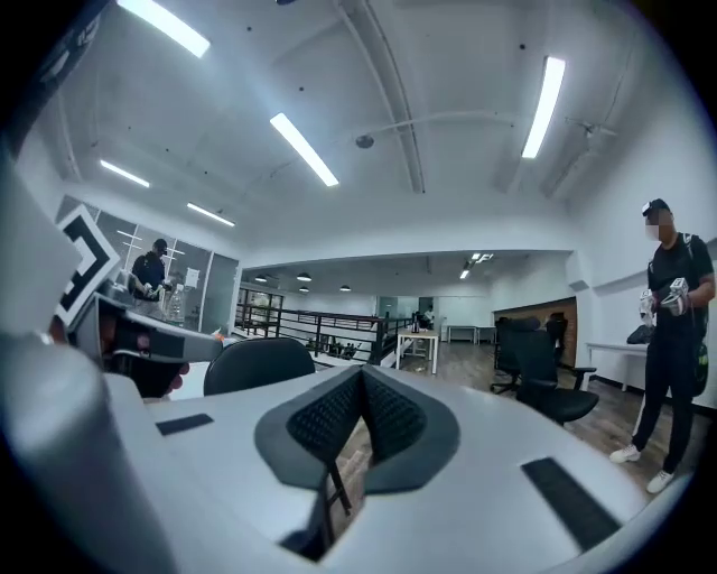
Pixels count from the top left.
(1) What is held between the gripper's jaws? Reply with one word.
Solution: Nothing
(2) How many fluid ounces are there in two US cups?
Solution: 16 fluid ounces
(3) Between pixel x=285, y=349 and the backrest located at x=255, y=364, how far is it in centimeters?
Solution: ~14.0 cm
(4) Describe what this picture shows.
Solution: A wide-angle view from a gripper shows a bright white room with long ceiling lights, black chairs, tables, a dark railing and people in dark clothes.
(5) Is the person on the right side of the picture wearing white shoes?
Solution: Yes, white shoes.
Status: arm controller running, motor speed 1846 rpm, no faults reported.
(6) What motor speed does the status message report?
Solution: The reported motor speed is 1846 rpm.
